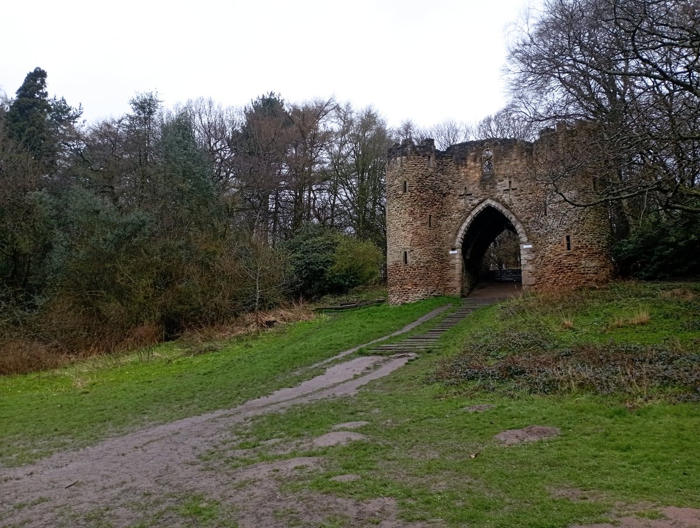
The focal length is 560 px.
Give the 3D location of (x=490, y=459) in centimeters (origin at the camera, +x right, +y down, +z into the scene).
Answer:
(157, 219, 622)

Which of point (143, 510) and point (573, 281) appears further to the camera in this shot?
point (573, 281)

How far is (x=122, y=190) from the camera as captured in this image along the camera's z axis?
27.1m

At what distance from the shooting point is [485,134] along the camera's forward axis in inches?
1502

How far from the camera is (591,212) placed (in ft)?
70.7

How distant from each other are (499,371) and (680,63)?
655 centimetres

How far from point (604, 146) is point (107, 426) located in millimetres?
10155

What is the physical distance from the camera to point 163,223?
24.2 meters

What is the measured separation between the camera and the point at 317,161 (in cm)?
3341

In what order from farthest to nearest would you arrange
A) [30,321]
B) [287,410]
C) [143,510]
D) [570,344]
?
[30,321]
[570,344]
[287,410]
[143,510]

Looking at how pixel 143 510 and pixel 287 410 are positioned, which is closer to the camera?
pixel 143 510

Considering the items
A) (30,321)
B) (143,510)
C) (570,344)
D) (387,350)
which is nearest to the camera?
(143,510)

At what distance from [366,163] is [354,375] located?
2249cm

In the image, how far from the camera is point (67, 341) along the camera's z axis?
19812 millimetres

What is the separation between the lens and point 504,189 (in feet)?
77.8

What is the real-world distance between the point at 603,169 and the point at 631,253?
11165 millimetres

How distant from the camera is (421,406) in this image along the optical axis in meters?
9.05

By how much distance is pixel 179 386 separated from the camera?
12773 mm

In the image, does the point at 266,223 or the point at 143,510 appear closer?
the point at 143,510

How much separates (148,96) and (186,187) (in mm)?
7553

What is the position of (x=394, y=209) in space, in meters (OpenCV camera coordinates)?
(1.97, -2.41, 24.61)

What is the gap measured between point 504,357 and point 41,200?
20.2 m

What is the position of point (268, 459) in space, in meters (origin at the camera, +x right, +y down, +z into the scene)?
(-1.03, 2.45, 7.00)
